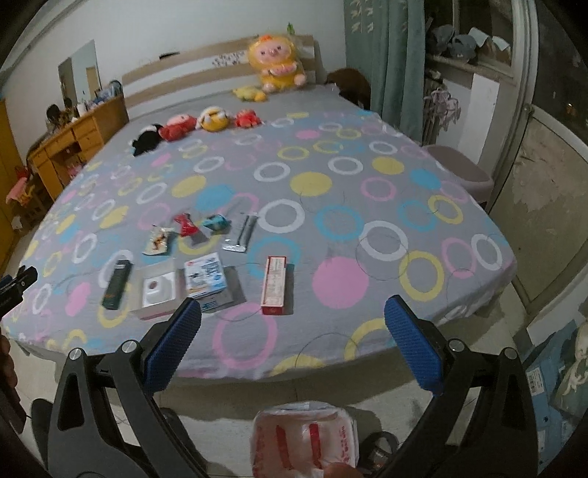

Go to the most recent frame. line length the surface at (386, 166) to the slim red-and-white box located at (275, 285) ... 51 centimeters
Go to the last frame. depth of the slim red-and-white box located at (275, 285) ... 34 centimeters
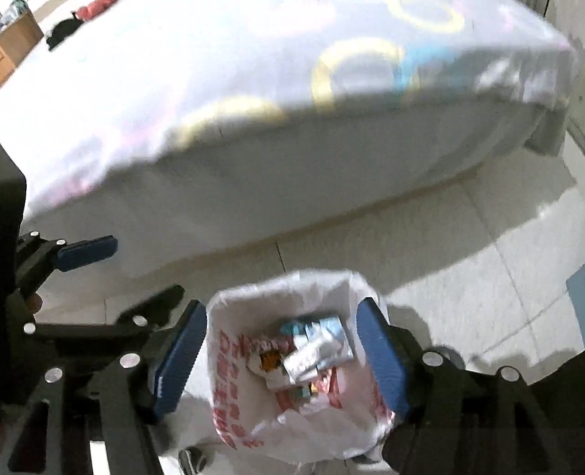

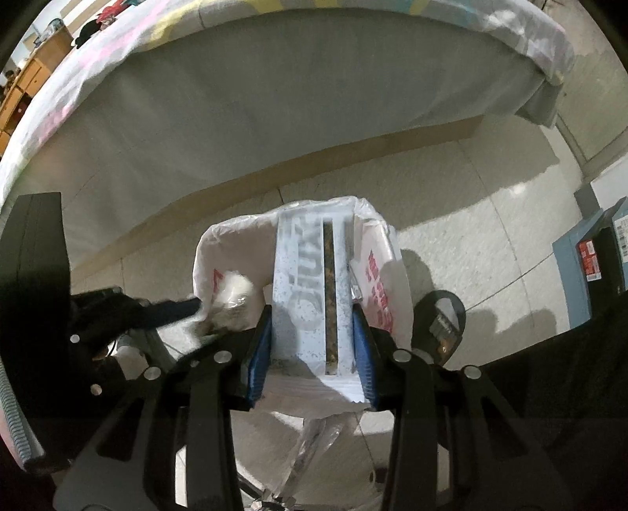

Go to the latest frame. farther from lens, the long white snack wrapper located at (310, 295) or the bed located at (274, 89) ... The bed
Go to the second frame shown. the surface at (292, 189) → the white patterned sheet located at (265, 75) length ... 15 centimeters
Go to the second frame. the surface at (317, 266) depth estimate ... 60 centimeters
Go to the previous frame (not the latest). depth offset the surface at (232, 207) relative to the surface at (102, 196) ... 10 centimeters
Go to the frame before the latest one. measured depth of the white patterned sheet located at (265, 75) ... 20 centimeters
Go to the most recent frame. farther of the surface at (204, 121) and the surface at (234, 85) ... The surface at (204, 121)
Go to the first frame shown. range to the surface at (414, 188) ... 54 centimeters
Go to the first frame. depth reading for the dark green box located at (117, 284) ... 35 centimeters
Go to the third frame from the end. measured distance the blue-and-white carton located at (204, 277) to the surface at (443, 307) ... 41 centimeters
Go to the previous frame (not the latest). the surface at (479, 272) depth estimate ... 53 centimeters
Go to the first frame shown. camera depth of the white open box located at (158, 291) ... 33 centimeters
